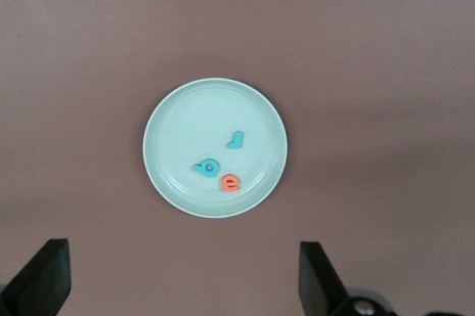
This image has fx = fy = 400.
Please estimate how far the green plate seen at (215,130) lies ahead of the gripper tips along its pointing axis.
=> To be level with the green plate, the gripper must still advance 39.7 cm.
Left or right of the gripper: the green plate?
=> For alignment with the green plate, the direction of travel is right.
